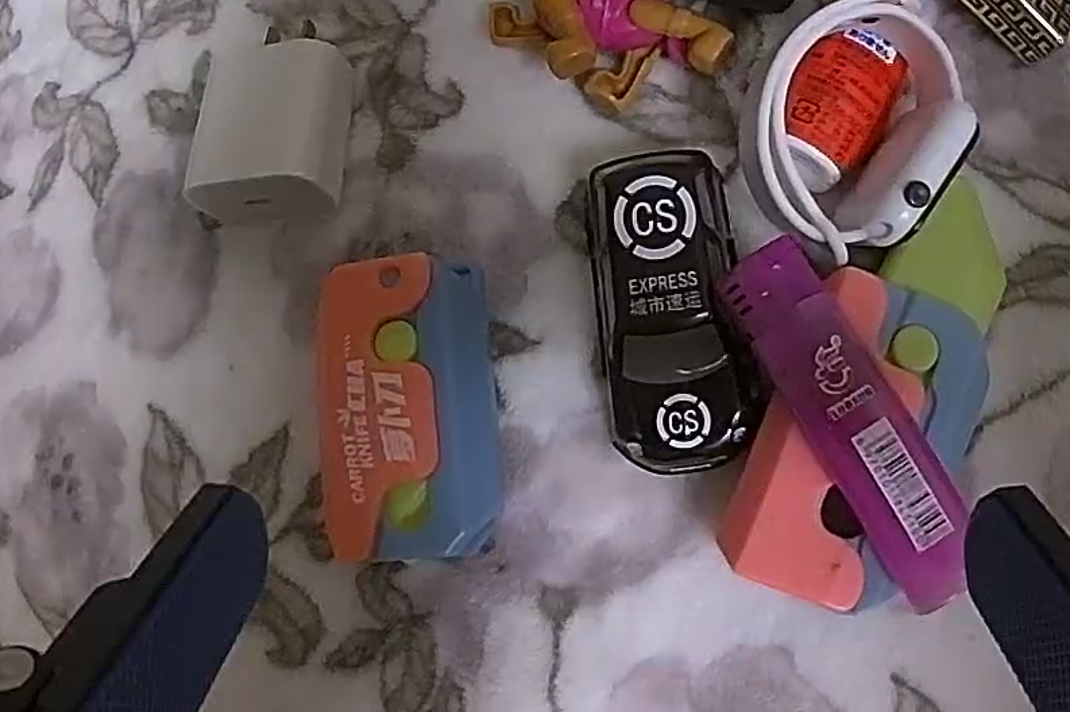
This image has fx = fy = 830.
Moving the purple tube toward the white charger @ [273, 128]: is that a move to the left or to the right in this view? left
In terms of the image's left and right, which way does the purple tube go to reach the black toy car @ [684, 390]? left
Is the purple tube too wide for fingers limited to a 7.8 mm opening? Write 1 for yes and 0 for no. 1
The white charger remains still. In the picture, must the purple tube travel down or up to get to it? up
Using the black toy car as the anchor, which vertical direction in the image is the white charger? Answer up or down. up
